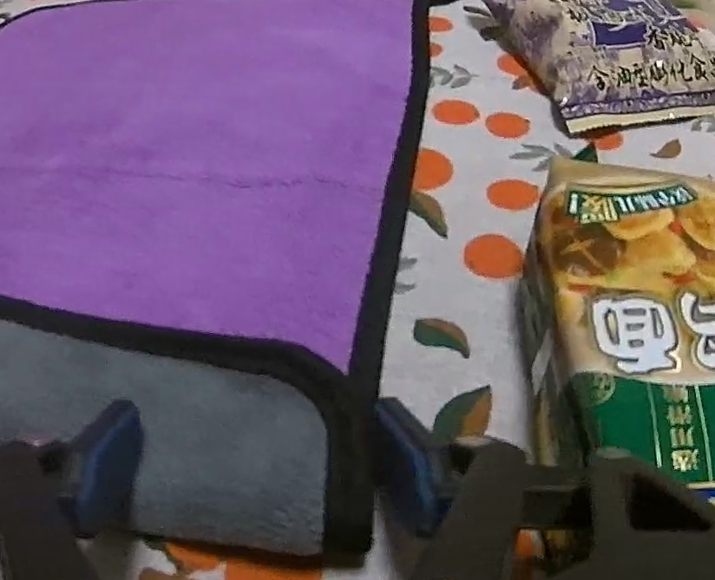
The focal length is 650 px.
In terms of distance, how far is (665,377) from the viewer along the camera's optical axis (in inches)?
5.21

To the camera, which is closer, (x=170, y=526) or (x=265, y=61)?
(x=170, y=526)

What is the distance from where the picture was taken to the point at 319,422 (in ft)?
0.48

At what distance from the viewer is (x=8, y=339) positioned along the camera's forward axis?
0.17 m

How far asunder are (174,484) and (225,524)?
1.5 centimetres

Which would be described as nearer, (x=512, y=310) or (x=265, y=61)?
(x=512, y=310)

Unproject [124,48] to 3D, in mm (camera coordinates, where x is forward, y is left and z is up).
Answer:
(322, 126, 134)

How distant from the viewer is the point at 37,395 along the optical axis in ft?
0.51

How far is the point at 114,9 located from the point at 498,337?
0.33m

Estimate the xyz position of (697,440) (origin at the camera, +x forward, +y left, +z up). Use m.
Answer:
(0.122, -0.074, -0.032)

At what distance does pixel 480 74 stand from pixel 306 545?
24.2 cm

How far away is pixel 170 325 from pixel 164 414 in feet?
0.14

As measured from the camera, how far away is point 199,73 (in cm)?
29.6

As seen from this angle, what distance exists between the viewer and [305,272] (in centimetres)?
20.5

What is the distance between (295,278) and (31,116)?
0.579 feet

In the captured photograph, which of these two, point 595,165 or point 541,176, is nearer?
point 595,165

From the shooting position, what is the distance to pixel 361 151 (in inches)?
9.75

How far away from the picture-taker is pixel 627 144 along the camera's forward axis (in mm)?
257

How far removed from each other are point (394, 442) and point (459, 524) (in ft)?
0.13

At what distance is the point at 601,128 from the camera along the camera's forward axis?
0.26m

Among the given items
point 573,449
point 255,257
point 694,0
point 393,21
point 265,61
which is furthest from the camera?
point 694,0

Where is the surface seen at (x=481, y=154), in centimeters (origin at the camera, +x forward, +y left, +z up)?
(25.1, -5.0, 5.3)

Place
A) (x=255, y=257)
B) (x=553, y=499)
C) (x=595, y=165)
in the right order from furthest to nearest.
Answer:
(x=255, y=257)
(x=595, y=165)
(x=553, y=499)
